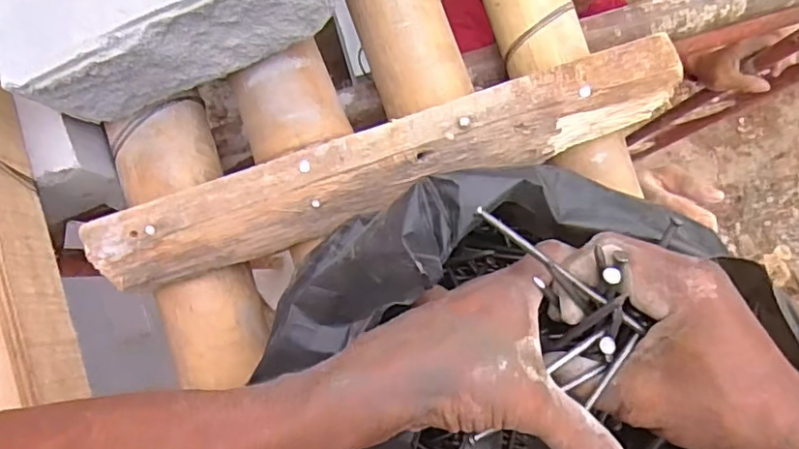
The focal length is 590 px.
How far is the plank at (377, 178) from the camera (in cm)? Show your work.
Opposite edges: (94, 265), (680, 72)
Actual size ≈ 40.6 cm
Apparent size = sqrt((680 - 94)^2 + (265 - 72)^2) = 617 px
Distance from the camera = focal length * actual size / apparent size = 590 * 40.6 / 617 = 38.8 cm
